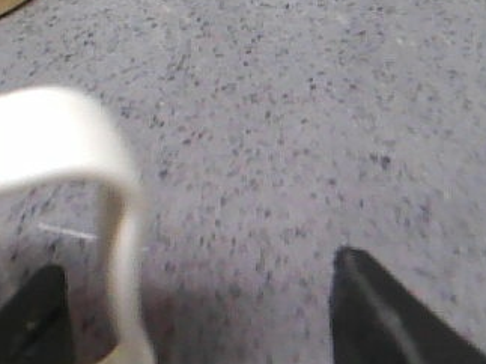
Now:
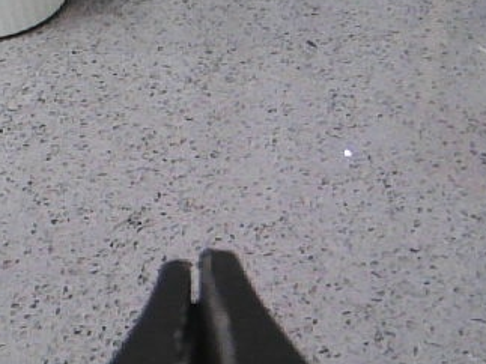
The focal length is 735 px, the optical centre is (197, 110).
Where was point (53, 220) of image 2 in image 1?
out of view
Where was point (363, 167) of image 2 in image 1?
out of view
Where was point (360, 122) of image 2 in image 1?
out of view
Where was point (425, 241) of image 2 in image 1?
out of view
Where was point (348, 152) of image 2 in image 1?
out of view
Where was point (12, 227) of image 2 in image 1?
out of view
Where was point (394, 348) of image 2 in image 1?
out of view
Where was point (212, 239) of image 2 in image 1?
out of view
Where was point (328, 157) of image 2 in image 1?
out of view
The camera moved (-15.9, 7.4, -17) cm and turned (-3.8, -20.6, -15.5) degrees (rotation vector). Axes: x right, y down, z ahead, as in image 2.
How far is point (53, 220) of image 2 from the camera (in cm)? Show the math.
Same point in image 1: out of view, so can't triangulate
Depth ≈ 27.8 cm
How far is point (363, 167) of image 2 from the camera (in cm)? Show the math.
Same point in image 1: out of view, so can't triangulate
Depth ≈ 28.9 cm
